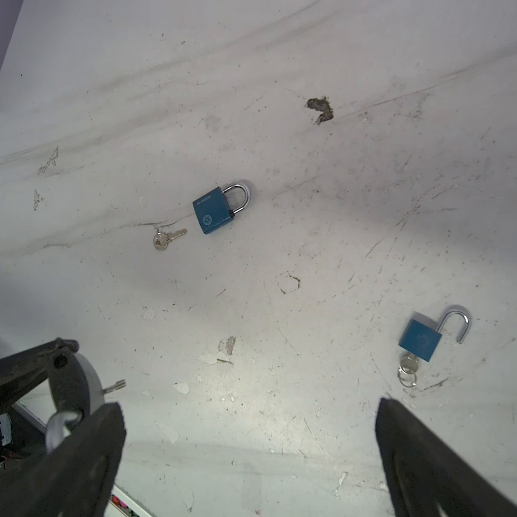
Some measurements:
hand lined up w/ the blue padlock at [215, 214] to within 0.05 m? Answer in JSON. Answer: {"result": true}
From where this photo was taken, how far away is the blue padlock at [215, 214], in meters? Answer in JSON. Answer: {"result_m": 0.306}
